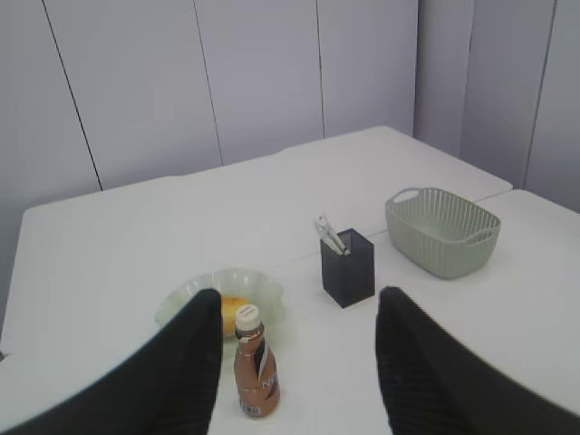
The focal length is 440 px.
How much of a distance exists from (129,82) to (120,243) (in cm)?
46.6

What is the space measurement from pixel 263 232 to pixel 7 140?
0.72 m

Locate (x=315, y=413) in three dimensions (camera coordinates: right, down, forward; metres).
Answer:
(0.034, 0.278, 0.594)

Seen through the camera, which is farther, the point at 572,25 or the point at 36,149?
the point at 36,149

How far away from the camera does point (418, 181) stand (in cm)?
116.0

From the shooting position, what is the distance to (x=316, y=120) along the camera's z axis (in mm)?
1491

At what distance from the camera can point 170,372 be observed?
0.258ft

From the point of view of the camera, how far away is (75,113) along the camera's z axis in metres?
1.20

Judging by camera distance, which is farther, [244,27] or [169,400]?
[244,27]

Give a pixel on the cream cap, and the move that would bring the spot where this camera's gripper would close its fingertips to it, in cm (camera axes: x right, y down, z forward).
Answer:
[247, 317], offset (-5.4, 10.7, 42.2)

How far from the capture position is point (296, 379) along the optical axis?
2.115 feet

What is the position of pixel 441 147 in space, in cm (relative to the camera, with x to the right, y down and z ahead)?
(53.3, -19.9, 157.6)

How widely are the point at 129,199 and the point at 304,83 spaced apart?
2.115ft

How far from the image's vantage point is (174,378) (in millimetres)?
78

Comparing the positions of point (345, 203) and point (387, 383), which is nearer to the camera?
point (387, 383)

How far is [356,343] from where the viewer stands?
69.5cm

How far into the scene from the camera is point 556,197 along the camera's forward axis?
120.9 centimetres

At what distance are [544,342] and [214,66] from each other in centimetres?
104.7
